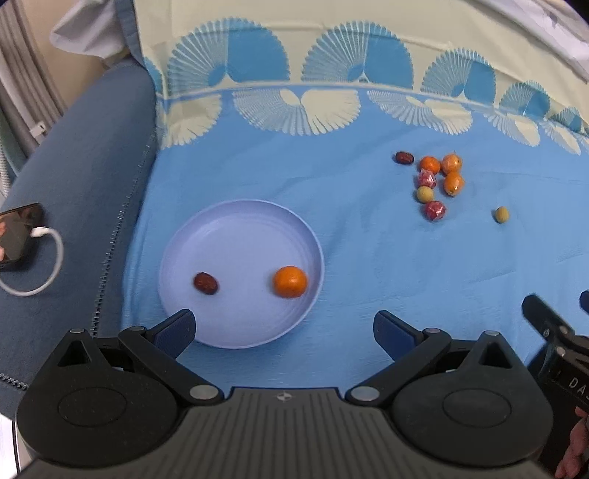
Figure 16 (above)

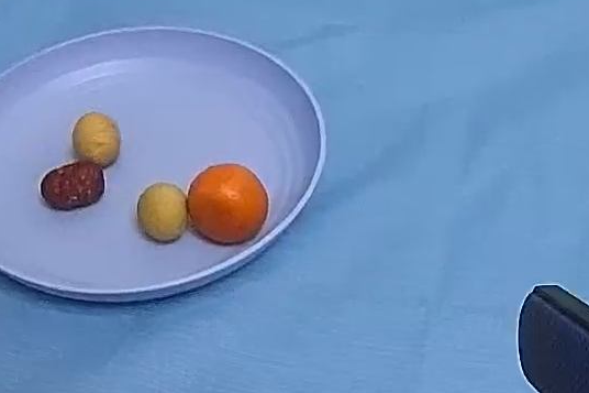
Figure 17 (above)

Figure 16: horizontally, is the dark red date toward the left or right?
Left
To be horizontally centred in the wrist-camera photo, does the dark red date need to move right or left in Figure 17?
Right
